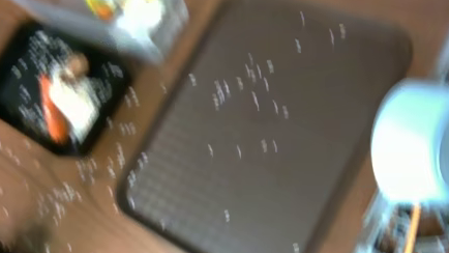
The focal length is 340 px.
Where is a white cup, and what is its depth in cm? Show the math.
Pixel: (432, 135)
Opposite edges: (425, 203), (438, 83)
Size in the image = sqrt((438 - 425)^2 + (203 - 83)^2) = 121 px
True size: about 10.4 cm
Distance from the camera = focal length * true size / size in the image = 340 * 10.4 / 121 = 29.2 cm
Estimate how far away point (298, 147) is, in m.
0.459
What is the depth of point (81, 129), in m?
0.558
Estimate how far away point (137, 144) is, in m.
0.528
